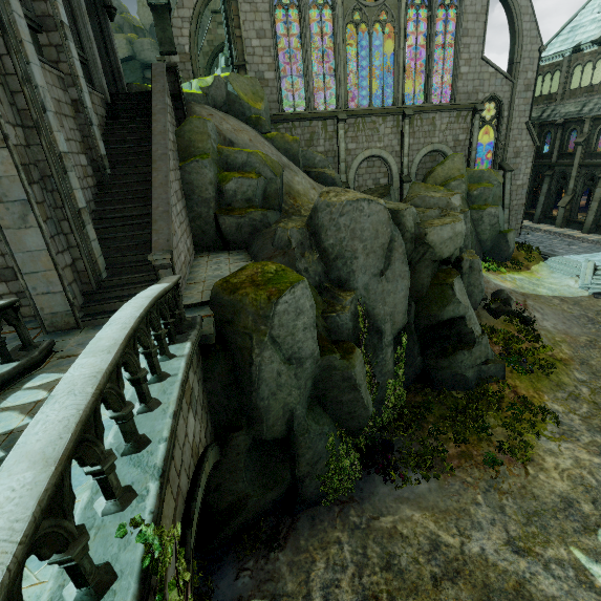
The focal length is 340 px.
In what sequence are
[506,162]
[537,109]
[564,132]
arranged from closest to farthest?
[506,162]
[564,132]
[537,109]

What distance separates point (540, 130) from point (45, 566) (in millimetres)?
42061

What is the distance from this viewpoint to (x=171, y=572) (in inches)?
142

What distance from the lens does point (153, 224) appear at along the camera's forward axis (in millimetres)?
9191

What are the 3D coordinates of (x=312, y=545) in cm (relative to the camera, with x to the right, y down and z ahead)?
(32, 660, 906)

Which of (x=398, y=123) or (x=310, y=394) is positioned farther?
(x=398, y=123)

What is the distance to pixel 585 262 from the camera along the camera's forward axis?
21593 millimetres

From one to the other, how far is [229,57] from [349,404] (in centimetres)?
2767

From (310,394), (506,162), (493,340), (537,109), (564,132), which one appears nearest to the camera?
(310,394)

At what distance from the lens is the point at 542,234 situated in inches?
1172

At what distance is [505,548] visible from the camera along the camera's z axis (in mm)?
8541

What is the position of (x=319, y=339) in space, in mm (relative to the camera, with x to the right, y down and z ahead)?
(563, 1127, 9743)

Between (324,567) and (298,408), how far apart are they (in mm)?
4065

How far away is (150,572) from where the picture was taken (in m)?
2.64

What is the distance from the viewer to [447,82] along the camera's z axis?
86.2 feet

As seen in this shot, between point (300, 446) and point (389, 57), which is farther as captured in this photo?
point (389, 57)

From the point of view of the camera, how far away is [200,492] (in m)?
5.19

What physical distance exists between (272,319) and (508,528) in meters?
8.63

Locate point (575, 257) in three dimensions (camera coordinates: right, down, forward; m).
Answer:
(19.87, -3.10, 23.67)

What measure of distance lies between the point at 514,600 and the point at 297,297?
843 cm

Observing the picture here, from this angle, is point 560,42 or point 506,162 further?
point 560,42

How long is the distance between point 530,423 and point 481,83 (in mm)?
24465

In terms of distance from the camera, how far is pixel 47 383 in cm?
595
